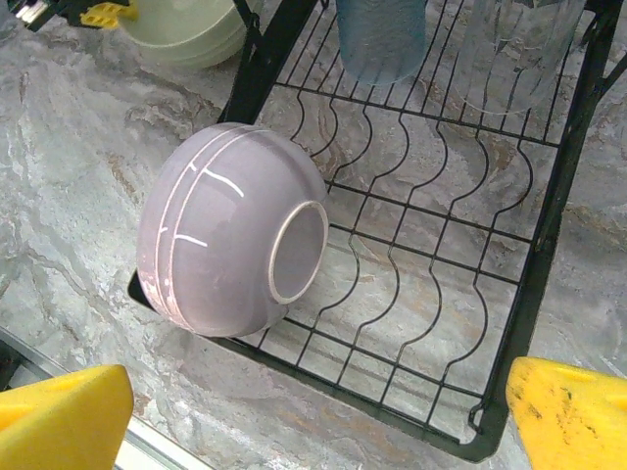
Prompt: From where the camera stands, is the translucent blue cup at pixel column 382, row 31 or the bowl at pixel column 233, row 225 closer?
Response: the bowl

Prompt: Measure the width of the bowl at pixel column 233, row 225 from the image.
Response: about 12.2 cm

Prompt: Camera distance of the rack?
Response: about 34.1 cm

